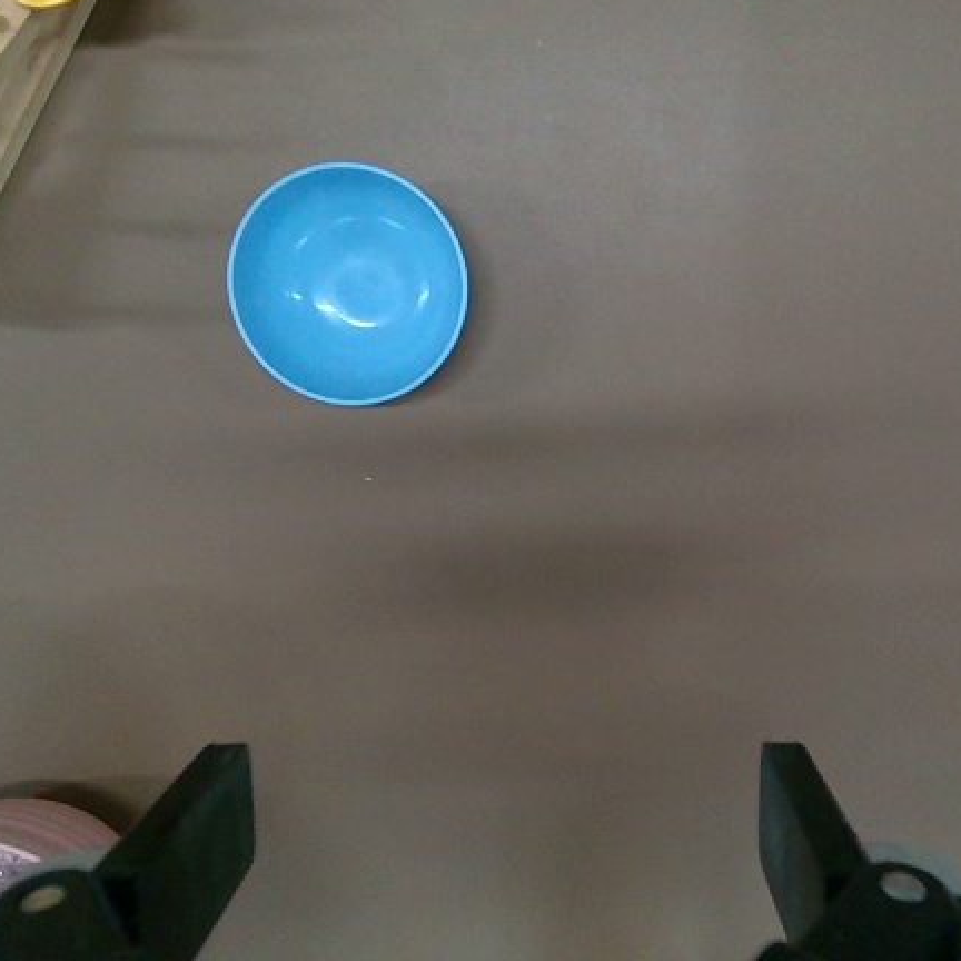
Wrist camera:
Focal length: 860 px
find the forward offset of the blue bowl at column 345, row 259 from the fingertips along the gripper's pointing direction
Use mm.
363 mm
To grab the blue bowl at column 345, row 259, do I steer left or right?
left
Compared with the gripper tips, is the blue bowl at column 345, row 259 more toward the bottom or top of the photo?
top
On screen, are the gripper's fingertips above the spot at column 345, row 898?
yes
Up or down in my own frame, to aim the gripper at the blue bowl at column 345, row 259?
up
